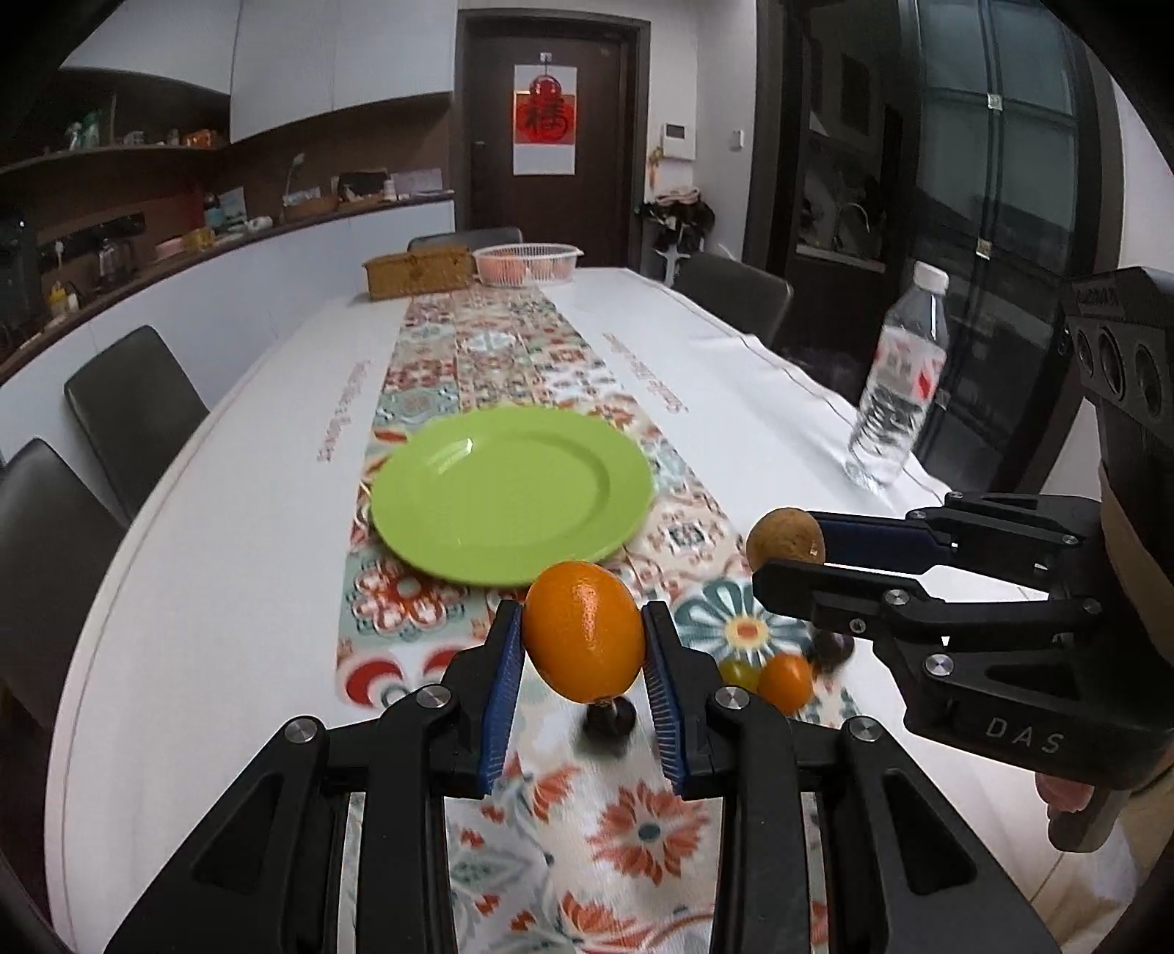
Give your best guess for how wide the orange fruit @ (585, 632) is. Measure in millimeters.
about 29 mm

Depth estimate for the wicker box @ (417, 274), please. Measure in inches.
about 35.1 in

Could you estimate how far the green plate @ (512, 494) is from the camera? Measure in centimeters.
about 34.8 cm

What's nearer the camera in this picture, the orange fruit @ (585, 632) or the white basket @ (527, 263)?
the orange fruit

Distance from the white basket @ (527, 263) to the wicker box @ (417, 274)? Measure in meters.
about 0.255 m

